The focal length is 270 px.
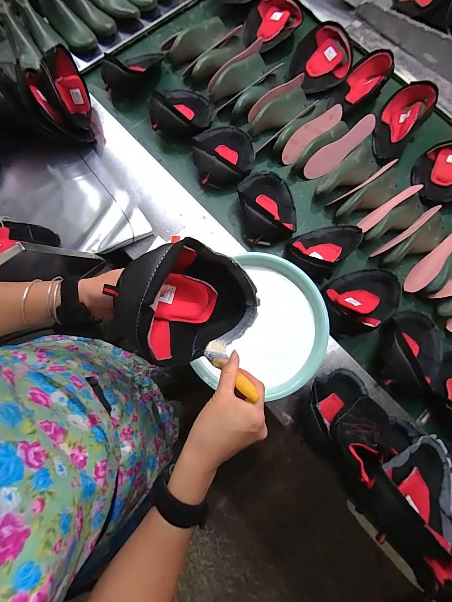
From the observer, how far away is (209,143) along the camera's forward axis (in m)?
0.760

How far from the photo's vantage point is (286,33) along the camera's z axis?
843mm

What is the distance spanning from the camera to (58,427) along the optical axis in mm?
260

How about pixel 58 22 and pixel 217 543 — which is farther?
pixel 217 543

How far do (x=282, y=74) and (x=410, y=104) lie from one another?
398 millimetres

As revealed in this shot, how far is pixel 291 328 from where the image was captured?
58.7 cm

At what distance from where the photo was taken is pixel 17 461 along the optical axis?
190mm

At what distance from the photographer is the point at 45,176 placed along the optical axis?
71.5 centimetres

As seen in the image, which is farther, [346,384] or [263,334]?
[346,384]

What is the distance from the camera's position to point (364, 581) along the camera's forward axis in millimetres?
1051

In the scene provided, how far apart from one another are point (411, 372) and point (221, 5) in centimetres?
121.2

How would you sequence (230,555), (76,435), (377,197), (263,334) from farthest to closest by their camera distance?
1. (230,555)
2. (377,197)
3. (263,334)
4. (76,435)

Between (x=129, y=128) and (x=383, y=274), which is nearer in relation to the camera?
(x=383, y=274)

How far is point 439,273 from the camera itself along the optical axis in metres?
0.669

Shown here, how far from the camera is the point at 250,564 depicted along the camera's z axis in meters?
1.150

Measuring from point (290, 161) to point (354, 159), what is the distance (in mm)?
177

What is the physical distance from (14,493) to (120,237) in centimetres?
59.1

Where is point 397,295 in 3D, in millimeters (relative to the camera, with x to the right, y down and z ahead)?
(411, -13, 638)

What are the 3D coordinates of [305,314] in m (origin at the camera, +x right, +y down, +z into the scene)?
(0.176, 0.030, 0.589)

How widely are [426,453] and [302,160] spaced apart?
0.744 meters

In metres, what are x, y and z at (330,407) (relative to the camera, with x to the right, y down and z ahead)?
(0.236, 0.240, 0.600)

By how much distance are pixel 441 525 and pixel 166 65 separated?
131.2 centimetres

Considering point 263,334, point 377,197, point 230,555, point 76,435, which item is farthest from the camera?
point 230,555
